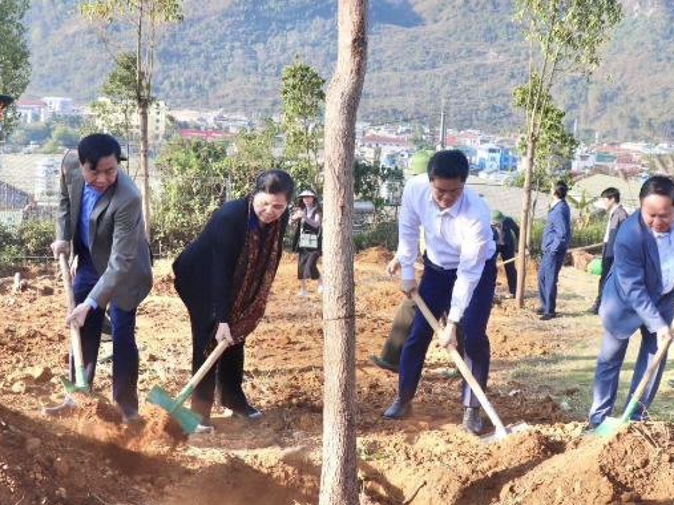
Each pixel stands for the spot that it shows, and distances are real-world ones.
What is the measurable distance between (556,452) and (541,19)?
20.4 feet

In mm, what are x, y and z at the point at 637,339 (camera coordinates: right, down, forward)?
(3145, 914, 8303)

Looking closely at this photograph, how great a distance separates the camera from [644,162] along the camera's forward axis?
39.8 meters

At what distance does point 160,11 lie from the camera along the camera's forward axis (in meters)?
10.8

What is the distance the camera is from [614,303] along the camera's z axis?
14.9 ft

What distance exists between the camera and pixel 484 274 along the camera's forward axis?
4.96 m

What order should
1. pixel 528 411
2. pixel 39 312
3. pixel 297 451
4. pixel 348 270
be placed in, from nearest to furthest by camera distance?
pixel 348 270 → pixel 297 451 → pixel 528 411 → pixel 39 312

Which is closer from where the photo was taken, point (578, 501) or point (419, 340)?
point (578, 501)

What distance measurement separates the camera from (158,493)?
3949mm

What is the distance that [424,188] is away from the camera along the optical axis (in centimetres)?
500

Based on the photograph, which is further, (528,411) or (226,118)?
(226,118)

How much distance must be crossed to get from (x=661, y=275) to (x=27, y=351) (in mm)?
5102

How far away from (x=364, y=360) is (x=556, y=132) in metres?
5.43

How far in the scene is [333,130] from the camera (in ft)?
10.6

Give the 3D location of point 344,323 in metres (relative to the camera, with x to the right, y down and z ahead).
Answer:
(0.04, 0.29, 3.36)

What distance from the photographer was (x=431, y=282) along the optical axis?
5097 mm

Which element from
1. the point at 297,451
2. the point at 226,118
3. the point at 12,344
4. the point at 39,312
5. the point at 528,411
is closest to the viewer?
the point at 297,451

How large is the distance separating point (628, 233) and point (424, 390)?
7.48 feet

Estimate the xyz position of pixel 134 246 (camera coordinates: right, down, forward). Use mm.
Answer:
(-1114, -34, 4657)

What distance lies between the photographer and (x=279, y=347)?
7479 millimetres

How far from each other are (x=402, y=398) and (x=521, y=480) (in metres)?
1.40

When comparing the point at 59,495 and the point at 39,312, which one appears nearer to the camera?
the point at 59,495

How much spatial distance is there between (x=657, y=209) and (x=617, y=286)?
51 centimetres
